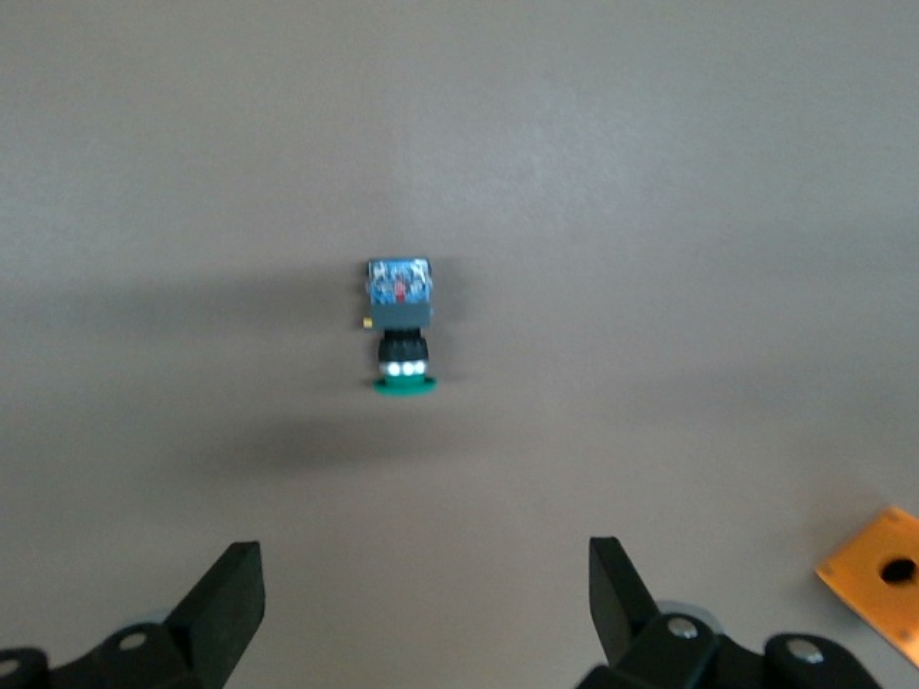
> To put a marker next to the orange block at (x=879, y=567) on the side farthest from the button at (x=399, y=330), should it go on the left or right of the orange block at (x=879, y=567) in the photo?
Right.
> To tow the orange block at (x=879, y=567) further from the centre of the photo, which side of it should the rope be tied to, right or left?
Right.
